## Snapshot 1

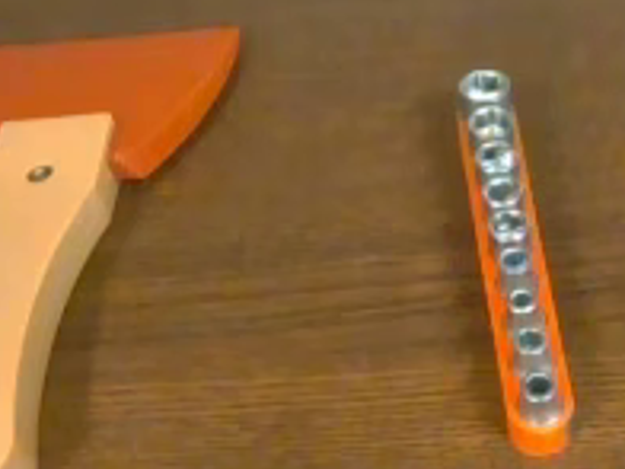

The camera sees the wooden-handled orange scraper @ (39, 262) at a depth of 29.9 cm.
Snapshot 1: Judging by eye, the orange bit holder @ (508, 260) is 26.7 cm from the camera.
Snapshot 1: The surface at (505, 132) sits 29.4 cm from the camera.
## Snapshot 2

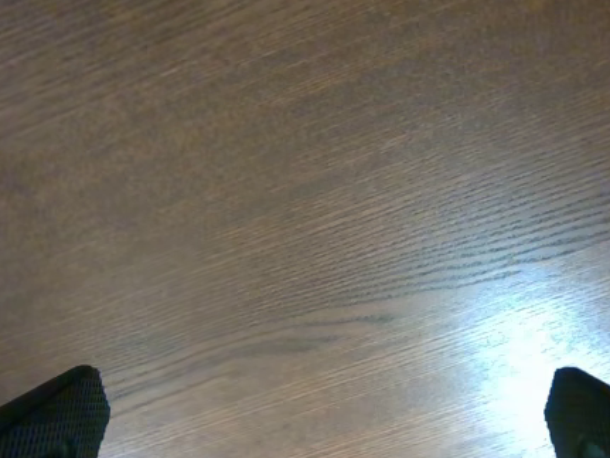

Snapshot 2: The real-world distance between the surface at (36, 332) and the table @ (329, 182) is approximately 19.3 cm.
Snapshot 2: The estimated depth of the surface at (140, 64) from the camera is 23.4 cm.
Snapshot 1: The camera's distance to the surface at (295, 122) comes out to 34.3 cm.
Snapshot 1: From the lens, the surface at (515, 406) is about 24.7 cm away.
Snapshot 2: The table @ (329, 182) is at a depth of 24.7 cm.
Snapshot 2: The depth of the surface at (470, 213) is 24.9 cm.
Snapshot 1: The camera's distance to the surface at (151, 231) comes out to 32.2 cm.
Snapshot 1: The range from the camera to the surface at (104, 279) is 31.3 cm.
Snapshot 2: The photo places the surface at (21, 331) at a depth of 27.5 cm.
